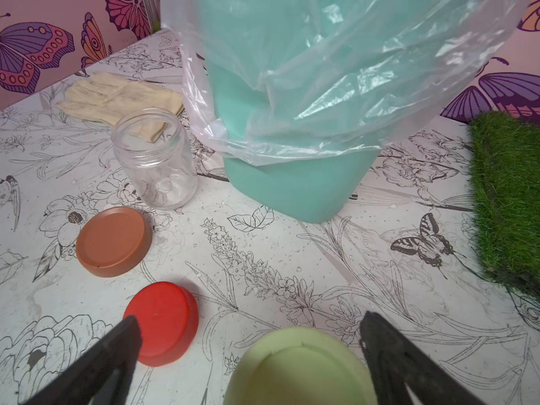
<question>Between point (180, 221) and the red lid at (163, 322), which is nearer the lens? Tell me briefly.</question>
<answer>Should be the red lid at (163, 322).</answer>
<question>How far back from the lens is point (94, 110)? Answer in a sentence.</question>
<answer>It's 15.8 in away.</answer>
<question>distance from camera to the brown lid at (113, 242)? Answer in a sentence.</question>
<answer>It's about 10.3 in away.</answer>
<question>Under 3 in from the camera, the pale green lid at (297, 368)? (Y/N)</question>
<answer>N</answer>
<question>How far does the camera sit from point (235, 50)? Tell me briefly.</question>
<answer>Maybe 5.4 in.</answer>
